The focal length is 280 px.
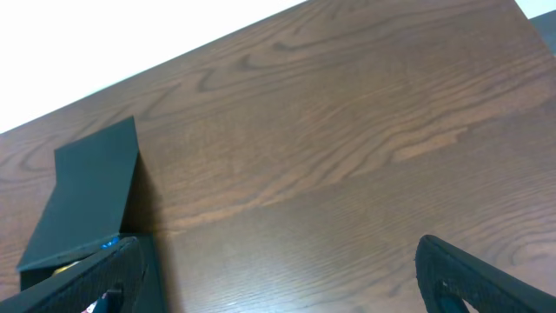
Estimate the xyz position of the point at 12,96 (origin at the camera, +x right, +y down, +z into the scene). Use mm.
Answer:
(-565, -125, 600)

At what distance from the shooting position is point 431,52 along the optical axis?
465 millimetres

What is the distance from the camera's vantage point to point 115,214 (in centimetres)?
46.4

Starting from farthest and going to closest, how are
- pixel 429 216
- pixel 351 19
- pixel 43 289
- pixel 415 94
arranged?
pixel 351 19
pixel 415 94
pixel 429 216
pixel 43 289

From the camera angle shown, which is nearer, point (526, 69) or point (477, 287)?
point (477, 287)

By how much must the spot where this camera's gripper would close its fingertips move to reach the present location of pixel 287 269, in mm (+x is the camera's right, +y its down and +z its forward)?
(19, 145, 344)

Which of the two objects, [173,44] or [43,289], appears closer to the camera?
[43,289]

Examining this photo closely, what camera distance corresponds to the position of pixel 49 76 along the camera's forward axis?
0.58 meters

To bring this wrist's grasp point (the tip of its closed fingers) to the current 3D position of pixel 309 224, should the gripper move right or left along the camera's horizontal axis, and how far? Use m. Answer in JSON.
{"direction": "right", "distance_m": 0.055}

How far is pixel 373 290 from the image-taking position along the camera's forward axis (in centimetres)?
40.5

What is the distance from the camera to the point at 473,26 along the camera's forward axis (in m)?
0.46

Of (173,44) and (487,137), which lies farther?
(173,44)

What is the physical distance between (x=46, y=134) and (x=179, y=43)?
0.37 metres

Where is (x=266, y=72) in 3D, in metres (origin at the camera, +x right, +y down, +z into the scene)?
(-0.017, -0.155, 0.530)

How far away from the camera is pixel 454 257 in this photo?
75 millimetres

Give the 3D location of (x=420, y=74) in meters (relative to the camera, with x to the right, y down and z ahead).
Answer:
(0.239, -0.132, 0.460)

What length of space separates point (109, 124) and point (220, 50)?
0.28 m

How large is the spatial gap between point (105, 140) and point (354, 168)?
19.74 inches

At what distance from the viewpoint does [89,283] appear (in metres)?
0.07

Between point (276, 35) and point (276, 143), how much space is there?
0.22 metres

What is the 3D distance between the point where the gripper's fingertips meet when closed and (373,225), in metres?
0.37

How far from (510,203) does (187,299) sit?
51.1cm

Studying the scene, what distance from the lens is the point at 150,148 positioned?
552 mm

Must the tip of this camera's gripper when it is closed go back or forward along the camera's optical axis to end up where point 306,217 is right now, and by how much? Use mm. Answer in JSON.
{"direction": "forward", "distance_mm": 356}

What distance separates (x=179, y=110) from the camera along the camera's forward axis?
0.56 m

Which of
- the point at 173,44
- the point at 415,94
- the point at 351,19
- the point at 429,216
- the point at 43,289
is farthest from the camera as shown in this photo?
the point at 173,44

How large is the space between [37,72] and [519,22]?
0.88 meters
